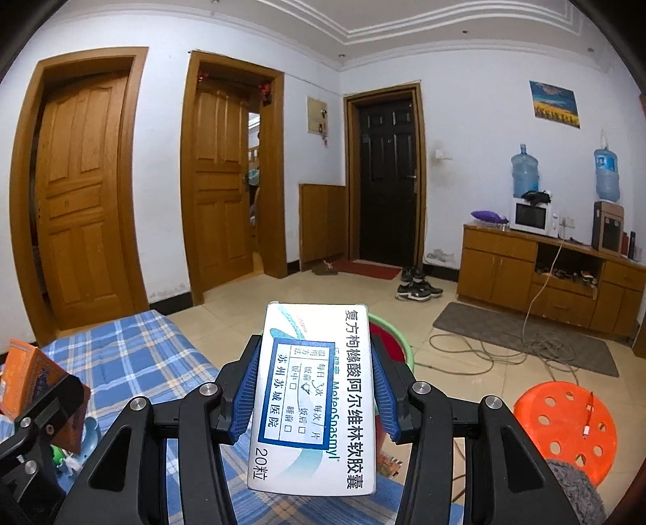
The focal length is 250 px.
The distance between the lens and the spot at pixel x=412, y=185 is 242 cm.
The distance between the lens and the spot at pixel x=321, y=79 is 219 cm.
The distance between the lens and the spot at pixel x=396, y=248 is 272 cm.
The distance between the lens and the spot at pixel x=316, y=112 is 227 cm.
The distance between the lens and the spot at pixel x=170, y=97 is 121 cm.
